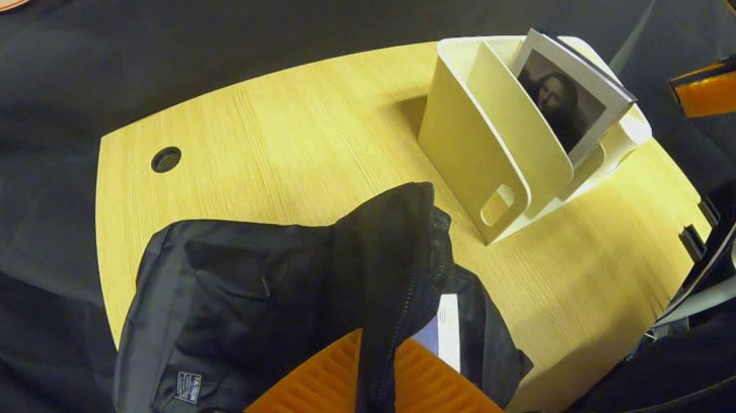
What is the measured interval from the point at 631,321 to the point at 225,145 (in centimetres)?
72.0

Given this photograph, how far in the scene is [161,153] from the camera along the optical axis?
42.8 centimetres

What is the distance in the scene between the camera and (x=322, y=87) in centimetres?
51.0

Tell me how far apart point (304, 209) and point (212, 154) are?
0.580ft

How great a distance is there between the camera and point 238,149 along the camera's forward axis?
443mm

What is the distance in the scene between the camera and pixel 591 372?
32.9 cm

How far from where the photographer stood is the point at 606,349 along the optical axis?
345mm

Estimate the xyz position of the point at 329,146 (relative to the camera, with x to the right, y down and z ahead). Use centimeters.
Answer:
(-5.5, -9.9, 45.9)

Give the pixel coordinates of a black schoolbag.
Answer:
[247, 294]

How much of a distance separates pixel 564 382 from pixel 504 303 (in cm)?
17.1

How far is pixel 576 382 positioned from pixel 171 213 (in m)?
0.629

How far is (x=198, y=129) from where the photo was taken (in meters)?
0.454

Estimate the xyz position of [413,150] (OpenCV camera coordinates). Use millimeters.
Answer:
(67, -94, 467)

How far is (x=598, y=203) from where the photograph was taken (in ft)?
1.518

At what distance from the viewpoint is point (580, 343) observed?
34.9 cm

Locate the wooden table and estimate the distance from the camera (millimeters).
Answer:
[288,132], 463 millimeters
